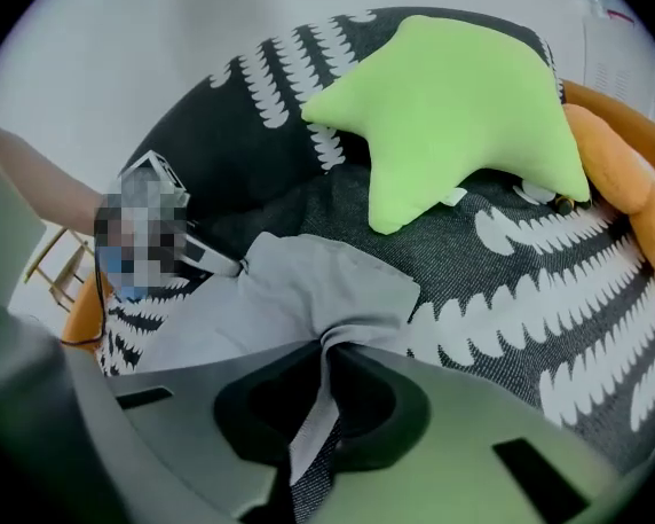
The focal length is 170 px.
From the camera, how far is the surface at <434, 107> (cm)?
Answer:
11.4 cm
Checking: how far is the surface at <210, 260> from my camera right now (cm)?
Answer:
18.9 cm
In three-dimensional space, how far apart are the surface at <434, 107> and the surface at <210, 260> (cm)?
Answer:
29.4 cm
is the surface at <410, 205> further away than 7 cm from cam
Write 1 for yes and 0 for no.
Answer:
1
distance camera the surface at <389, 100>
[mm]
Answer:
131 mm
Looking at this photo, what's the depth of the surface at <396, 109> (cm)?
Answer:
13.2 cm
